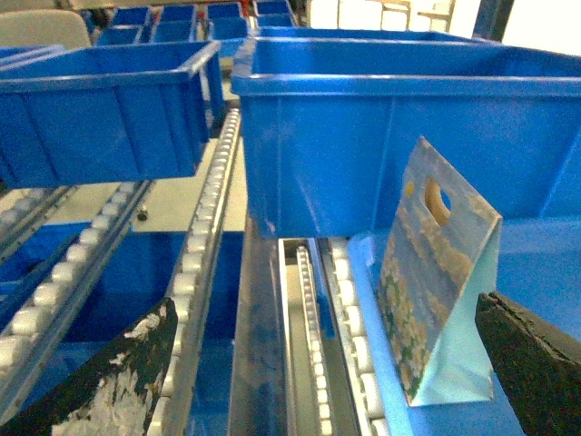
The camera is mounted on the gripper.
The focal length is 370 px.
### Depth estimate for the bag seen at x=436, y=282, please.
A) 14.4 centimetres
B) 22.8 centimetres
B)

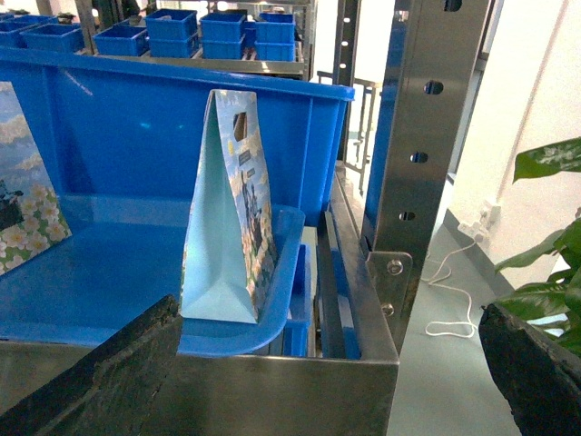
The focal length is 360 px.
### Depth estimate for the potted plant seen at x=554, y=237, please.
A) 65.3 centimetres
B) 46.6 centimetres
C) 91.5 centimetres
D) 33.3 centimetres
C)

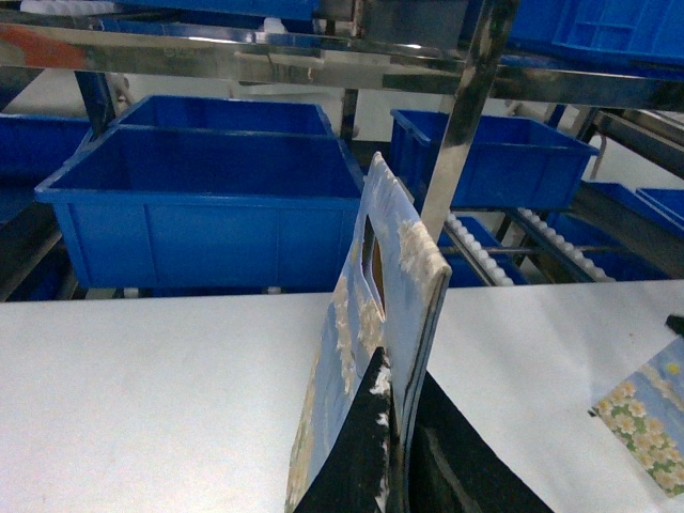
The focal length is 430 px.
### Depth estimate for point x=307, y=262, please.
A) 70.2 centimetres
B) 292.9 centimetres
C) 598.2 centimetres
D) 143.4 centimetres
A)

